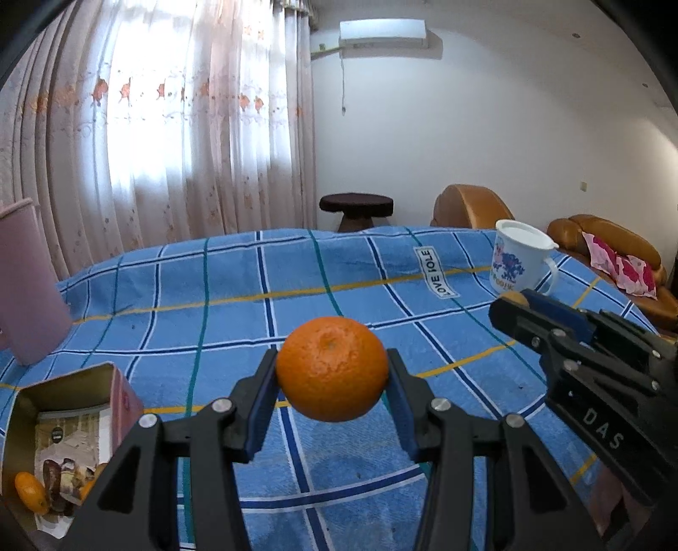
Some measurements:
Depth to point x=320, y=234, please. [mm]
About 368mm
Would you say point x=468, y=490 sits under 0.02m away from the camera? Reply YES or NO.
NO
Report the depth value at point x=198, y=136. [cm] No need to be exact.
About 102cm
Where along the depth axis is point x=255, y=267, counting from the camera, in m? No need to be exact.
About 0.33m
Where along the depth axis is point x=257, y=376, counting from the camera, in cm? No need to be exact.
About 9cm
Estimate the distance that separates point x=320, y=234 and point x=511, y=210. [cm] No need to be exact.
About 246cm
